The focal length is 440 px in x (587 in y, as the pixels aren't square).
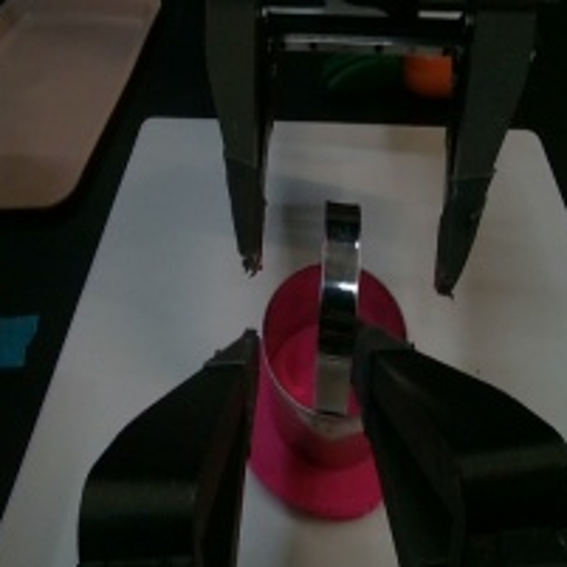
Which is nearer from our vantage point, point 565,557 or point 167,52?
point 565,557

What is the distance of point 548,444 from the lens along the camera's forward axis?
2.91 inches

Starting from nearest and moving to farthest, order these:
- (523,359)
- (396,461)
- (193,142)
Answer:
(396,461), (523,359), (193,142)

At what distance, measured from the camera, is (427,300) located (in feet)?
0.69

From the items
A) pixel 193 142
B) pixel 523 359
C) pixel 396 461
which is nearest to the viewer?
pixel 396 461

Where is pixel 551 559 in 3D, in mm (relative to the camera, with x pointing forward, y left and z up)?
(68, -42, -32)

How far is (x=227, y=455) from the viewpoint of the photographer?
97 mm

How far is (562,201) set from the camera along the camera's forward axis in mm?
242

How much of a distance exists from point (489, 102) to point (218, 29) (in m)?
0.10

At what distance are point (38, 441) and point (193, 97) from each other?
0.629ft

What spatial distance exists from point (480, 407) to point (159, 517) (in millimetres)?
60

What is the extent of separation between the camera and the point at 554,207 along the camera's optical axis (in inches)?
9.43

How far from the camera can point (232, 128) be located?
16.7 cm

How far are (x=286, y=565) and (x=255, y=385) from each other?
0.05 metres

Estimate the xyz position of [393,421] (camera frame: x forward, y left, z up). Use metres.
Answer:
(0.102, -0.025, -0.024)

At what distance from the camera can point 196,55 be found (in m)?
0.33

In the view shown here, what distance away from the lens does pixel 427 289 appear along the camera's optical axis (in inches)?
8.42

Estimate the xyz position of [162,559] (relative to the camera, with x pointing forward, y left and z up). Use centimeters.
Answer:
(7.1, 1.9, -3.3)

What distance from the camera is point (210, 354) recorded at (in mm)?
199

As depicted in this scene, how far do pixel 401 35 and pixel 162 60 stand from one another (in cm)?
22.4

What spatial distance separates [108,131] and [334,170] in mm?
148

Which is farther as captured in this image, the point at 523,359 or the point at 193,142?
the point at 193,142
